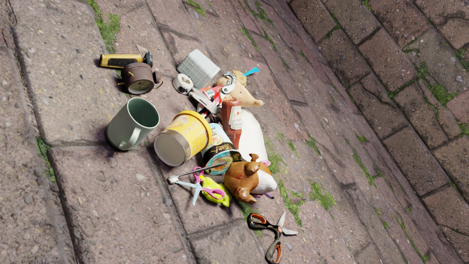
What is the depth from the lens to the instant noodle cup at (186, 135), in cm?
86.0
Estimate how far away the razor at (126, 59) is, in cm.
93.3
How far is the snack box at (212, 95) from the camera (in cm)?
109.9
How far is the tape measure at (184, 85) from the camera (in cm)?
108.4
